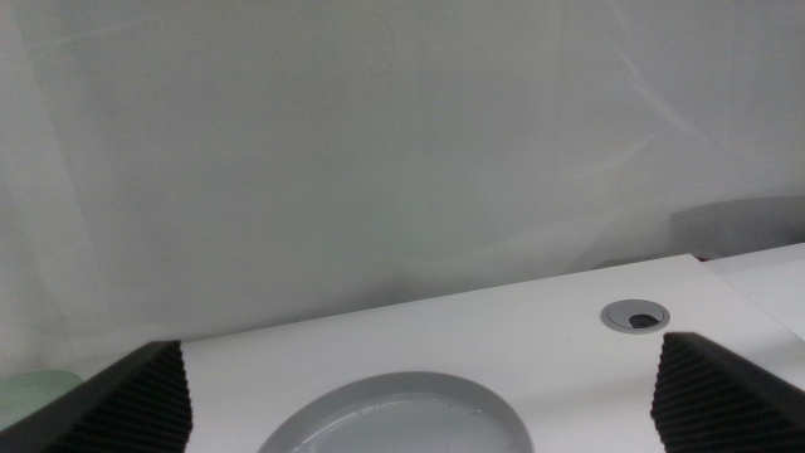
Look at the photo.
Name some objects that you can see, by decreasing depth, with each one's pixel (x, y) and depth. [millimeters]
1. green bowl: [22, 395], 554 mm
2. gray plate: [396, 412], 429 mm

